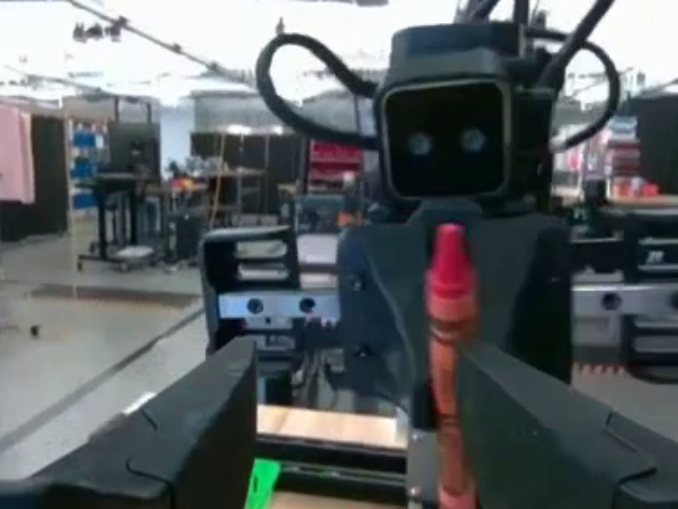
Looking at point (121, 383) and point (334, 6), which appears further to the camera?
point (334, 6)

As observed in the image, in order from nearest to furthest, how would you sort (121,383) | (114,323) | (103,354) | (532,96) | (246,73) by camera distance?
(532,96), (121,383), (103,354), (114,323), (246,73)

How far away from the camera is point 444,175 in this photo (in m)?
0.21

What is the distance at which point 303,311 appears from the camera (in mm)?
214

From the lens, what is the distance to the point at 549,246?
0.593ft

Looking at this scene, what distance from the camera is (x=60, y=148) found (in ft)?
18.02

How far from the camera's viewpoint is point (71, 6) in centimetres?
490.1

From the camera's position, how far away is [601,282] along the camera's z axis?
197mm

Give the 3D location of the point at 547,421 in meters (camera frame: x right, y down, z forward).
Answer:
(0.026, 0.021, 0.073)

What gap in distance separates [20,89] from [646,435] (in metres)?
5.99

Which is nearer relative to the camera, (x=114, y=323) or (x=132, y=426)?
(x=132, y=426)

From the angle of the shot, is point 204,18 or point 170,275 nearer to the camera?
point 204,18

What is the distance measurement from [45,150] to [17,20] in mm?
1176

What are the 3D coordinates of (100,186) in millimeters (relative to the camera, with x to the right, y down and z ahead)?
(-2291, -647, 5499)

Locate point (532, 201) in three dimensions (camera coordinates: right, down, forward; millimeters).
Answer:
(72, -20, 221)

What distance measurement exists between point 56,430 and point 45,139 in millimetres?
3859

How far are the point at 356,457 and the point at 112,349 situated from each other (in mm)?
3303

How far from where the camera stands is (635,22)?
459.0 centimetres

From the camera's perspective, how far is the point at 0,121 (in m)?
4.82

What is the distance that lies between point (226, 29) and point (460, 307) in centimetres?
533.1

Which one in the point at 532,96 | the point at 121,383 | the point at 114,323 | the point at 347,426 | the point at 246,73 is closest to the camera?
the point at 532,96

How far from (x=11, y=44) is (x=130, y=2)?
1.14m

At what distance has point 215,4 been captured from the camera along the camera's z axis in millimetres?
4876
